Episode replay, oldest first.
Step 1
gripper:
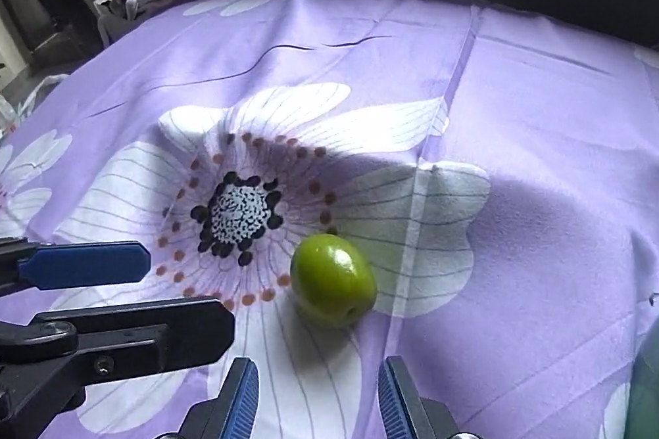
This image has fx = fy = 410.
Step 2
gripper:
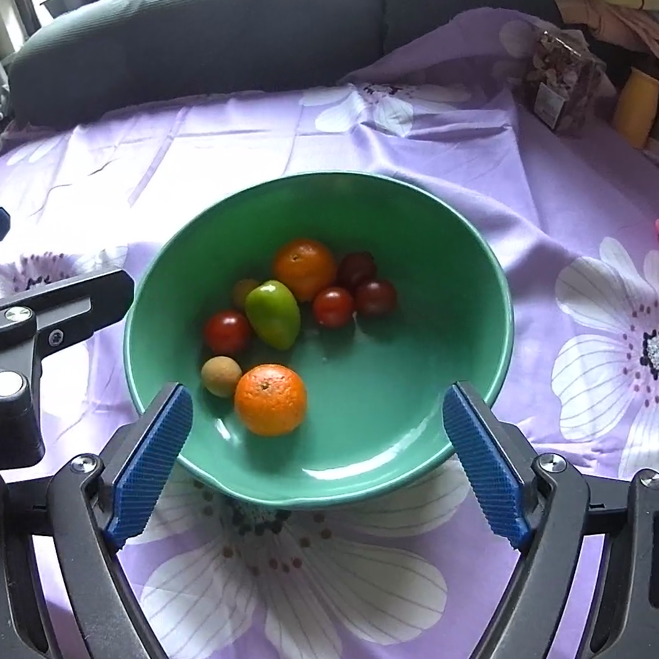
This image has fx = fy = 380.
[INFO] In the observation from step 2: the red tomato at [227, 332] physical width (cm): 3.1
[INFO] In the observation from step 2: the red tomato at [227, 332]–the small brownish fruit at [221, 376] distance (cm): 3.0
